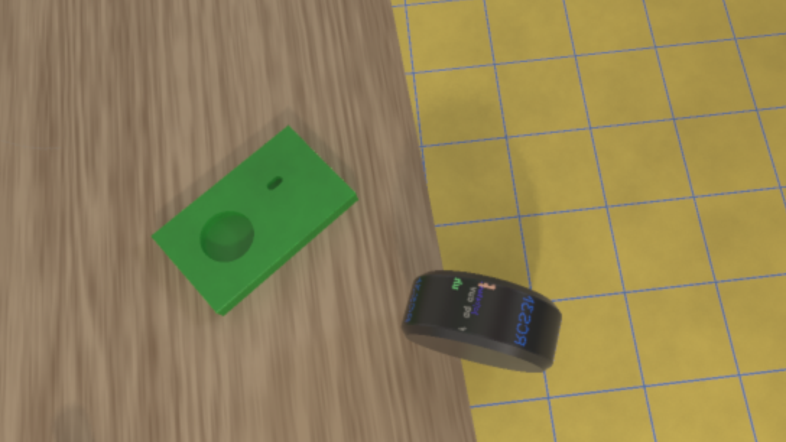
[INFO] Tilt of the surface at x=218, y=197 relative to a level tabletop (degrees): 0 deg
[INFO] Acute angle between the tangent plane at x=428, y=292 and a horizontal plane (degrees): 46 deg
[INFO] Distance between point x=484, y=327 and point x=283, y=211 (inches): 7 in
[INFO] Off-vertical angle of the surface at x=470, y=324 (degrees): 83 deg
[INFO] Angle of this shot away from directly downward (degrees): 21 deg
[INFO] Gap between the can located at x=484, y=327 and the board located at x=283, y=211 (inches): 3 in
